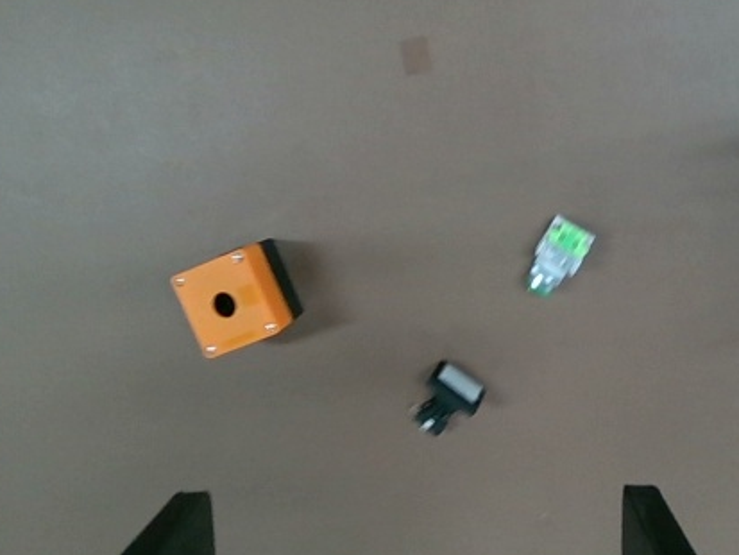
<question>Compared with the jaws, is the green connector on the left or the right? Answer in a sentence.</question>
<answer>Compared with the jaws, the green connector is off to the right.</answer>
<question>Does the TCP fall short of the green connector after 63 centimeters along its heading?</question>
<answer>no</answer>
